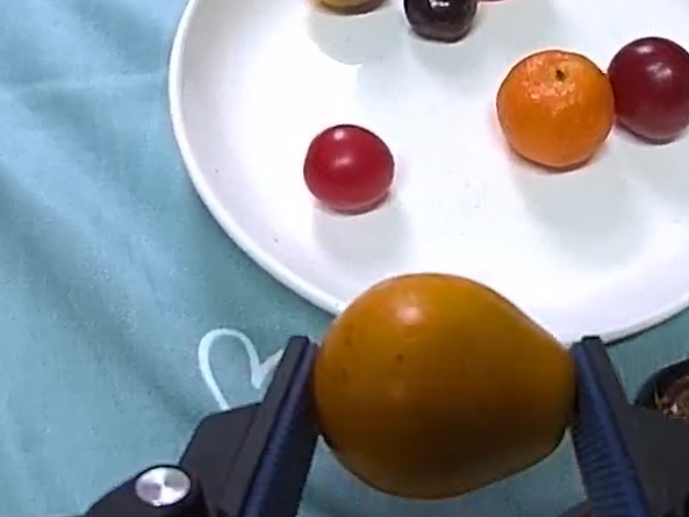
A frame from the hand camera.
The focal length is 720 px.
(1) If someone blew on the white plate at (x=605, y=248) from the side facing away from the middle of the photo, which way would it drift in the image, left or right? Format: JSON
Solution: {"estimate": "left"}
(2) Going sideways from the left border of the picture to the orange fruit at (x=554, y=101), would the path cross the yellow-green fruit at (x=438, y=389)'s horizontal position? Format: JSON
Solution: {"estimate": "yes"}
(3) From the camera's view, to catch the orange fruit at (x=554, y=101) before it topples sideways into the yellow-green fruit at (x=438, y=389), put the support on its right or left side? Format: JSON
Solution: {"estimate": "left"}
